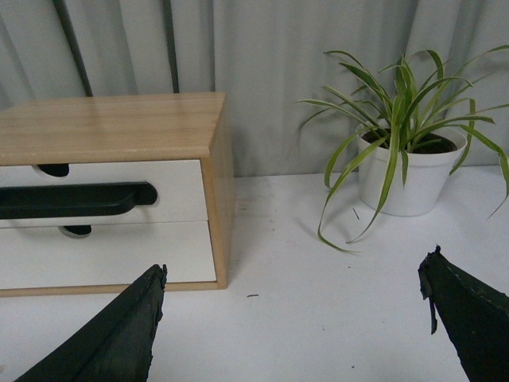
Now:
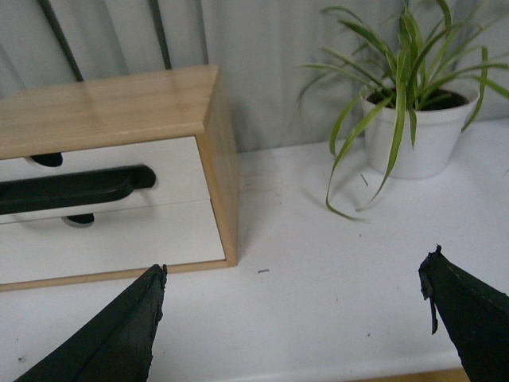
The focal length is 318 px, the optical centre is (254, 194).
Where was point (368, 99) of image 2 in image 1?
[363, 137]
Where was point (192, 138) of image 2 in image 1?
[197, 161]
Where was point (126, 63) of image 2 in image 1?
[135, 83]
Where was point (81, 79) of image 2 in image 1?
[91, 95]
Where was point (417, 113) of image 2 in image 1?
[408, 154]
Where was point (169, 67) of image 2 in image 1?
[177, 91]
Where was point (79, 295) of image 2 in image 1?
[65, 307]
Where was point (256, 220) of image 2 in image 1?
[248, 244]
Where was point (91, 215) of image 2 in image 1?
[89, 227]
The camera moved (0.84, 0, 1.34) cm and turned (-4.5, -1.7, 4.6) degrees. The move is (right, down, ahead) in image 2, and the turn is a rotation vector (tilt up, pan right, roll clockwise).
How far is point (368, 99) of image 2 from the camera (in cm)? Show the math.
Same point in image 1: (363, 137)
Lens distortion: small
With the camera's turn undone = (363, 137) rotated by (4.5, 1.7, -4.6) degrees = (370, 101)
Parallax in x = 370 - 368 = 2 px, too small to triangulate
Depth by eye ~ 56.2 cm
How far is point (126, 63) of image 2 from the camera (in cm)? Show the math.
Same point in image 1: (135, 83)
Lens distortion: small
With the camera's turn undone = (135, 83) rotated by (4.5, 1.7, -4.6) degrees = (133, 65)
Parallax in x = 133 - 126 = 7 px, too small to triangulate
Depth by eye ~ 56.1 cm
